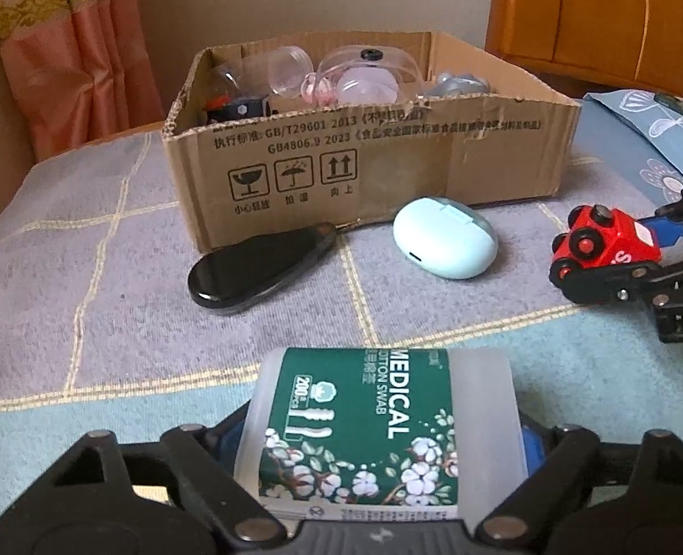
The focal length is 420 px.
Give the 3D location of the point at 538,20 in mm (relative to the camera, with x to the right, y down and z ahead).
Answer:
(371, -518, 662)

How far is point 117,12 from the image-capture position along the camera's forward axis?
0.533 metres

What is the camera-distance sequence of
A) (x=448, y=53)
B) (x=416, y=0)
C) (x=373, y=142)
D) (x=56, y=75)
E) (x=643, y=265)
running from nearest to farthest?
(x=643, y=265) → (x=373, y=142) → (x=448, y=53) → (x=56, y=75) → (x=416, y=0)

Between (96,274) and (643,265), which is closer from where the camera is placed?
(643,265)

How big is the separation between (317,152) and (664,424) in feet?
0.724

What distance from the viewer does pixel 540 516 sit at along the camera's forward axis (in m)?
0.056

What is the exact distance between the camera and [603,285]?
17.2 centimetres

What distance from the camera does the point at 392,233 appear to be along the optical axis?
0.253 m

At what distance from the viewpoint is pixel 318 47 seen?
397 millimetres

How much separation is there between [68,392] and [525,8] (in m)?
0.889

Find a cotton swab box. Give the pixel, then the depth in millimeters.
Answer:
(375, 429), 110 millimeters

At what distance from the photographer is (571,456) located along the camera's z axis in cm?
7.4

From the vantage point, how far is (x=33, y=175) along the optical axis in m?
0.345

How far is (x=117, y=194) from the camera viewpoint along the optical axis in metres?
0.297

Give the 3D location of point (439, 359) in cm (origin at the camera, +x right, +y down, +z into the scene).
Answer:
(3.0, 2.5, 12.7)

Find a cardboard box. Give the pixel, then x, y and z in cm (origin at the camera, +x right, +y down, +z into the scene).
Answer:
(386, 157), at (2.4, -6.6, 22.6)

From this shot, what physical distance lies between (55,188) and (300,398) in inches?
13.14

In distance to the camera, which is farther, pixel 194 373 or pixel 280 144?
pixel 280 144

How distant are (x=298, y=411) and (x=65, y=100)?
0.680 meters

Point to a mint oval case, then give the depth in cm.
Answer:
(446,245), 21.5 cm
